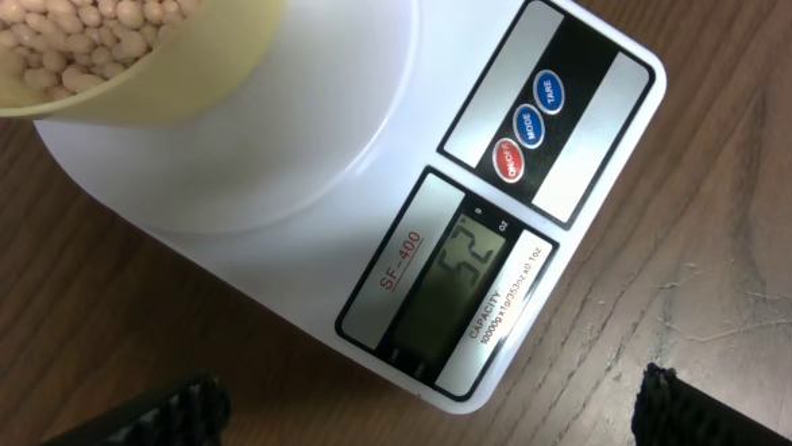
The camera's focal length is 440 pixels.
### How far away is the pale yellow bowl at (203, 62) from the hand's fingertips?
[a] 5.5cm
[b] 10.5cm
[c] 2.9cm
[d] 19.9cm
b

